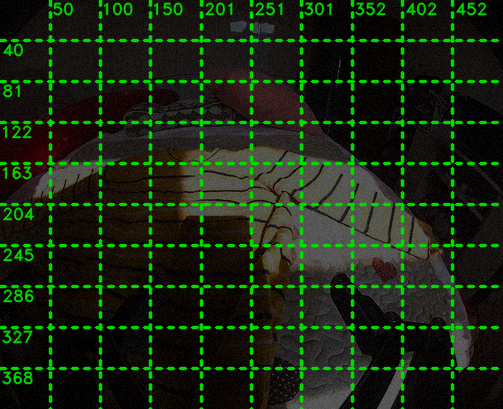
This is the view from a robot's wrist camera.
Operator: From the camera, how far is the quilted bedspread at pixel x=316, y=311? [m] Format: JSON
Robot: {"result_m": 0.165}
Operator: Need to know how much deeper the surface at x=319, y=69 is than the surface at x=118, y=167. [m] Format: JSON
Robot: {"result_m": 1.941}
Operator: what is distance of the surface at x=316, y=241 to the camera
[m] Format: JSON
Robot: {"result_m": 0.242}
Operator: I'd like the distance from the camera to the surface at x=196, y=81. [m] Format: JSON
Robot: {"result_m": 1.712}
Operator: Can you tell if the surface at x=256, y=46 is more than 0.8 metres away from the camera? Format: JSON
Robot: {"result": true}
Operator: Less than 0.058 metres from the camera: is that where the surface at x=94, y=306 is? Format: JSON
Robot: {"result": false}
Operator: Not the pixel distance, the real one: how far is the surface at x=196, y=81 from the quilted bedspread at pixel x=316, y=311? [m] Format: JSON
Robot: {"result_m": 2.177}
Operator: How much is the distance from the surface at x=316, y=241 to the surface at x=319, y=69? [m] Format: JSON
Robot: {"result_m": 3.070}
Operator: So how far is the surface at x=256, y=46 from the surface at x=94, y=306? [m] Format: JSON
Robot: {"result_m": 2.223}
